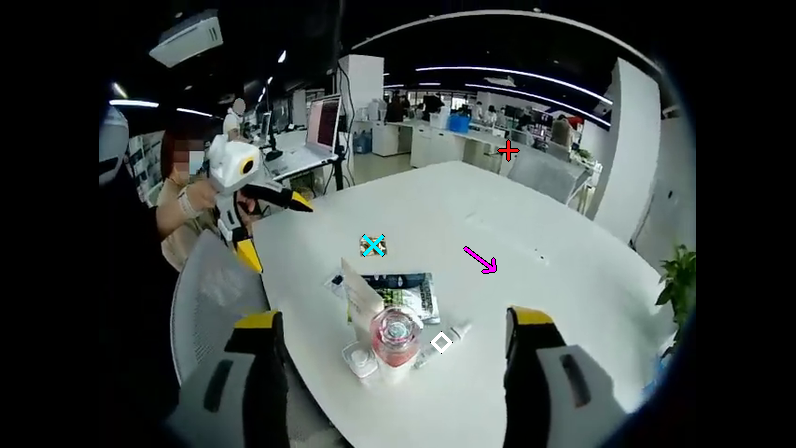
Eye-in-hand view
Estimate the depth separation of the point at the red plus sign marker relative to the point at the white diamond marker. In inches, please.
~65.9 inches

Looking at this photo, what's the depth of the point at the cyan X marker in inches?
~18.7 inches

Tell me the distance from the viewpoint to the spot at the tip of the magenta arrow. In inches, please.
~15.9 inches

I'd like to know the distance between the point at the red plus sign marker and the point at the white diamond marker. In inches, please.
~92.2 inches

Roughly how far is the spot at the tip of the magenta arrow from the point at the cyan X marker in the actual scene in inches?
~11.7 inches

